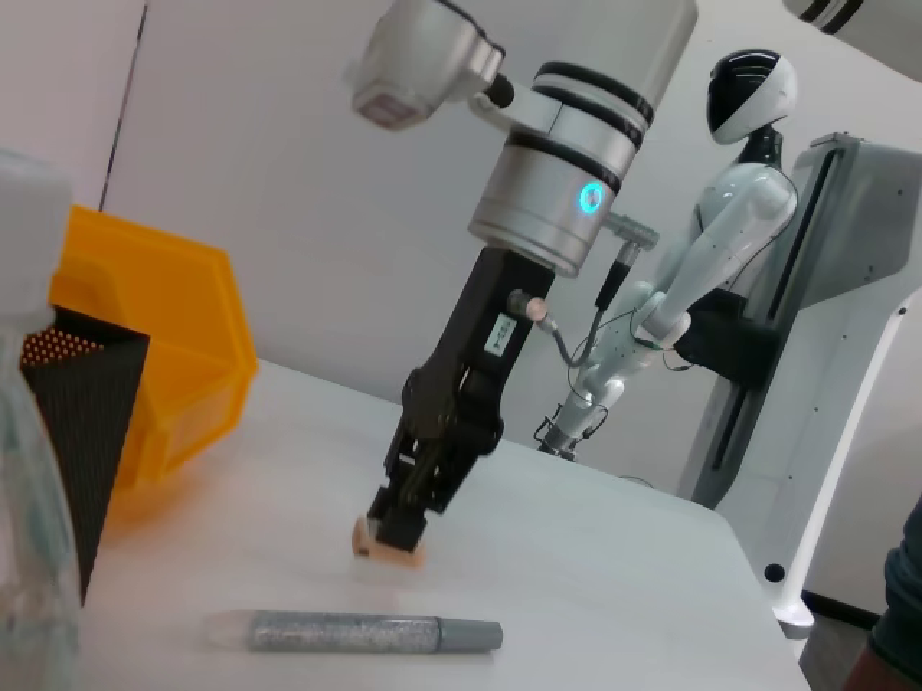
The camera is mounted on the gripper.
Not the length, the width: how wide is the glue stick? Give it in inches.
Answer: 0.6
camera to the glue stick distance pls
Give it in inches.
Answer: 14.2
How long is the glue stick? Give it in inches.
Answer: 5.0
How much distance separates the camera from the small tan eraser? Give it in inches.
Answer: 17.1
